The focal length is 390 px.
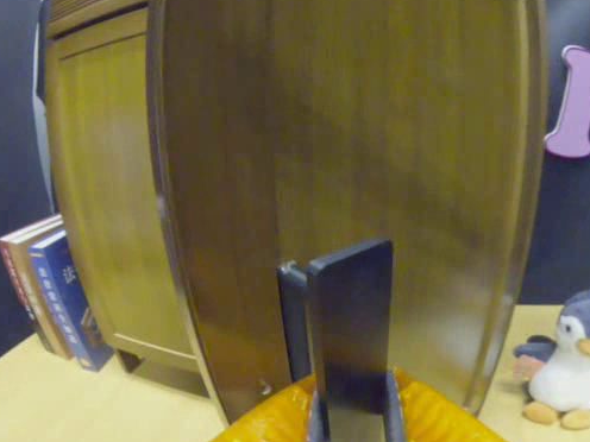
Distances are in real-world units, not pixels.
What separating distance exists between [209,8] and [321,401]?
0.147 m

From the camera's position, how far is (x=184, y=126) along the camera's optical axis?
0.116 meters

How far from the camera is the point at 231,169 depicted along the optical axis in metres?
0.128

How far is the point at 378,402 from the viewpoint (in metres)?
0.124

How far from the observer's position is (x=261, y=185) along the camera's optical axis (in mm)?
134

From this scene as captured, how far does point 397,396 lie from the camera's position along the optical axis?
0.115 m

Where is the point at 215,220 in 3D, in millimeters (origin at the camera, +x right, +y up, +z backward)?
(-26, 1, -129)

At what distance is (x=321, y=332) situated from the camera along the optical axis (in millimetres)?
105

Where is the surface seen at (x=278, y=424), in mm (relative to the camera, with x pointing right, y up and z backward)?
(-6, -68, -102)

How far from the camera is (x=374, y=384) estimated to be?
0.122m

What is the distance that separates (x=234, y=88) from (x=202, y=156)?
2.7 centimetres

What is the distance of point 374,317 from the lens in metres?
0.117

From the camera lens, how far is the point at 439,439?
8.7 cm

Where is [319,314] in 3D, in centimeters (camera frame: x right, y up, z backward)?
(0.6, -2.9, -10.4)
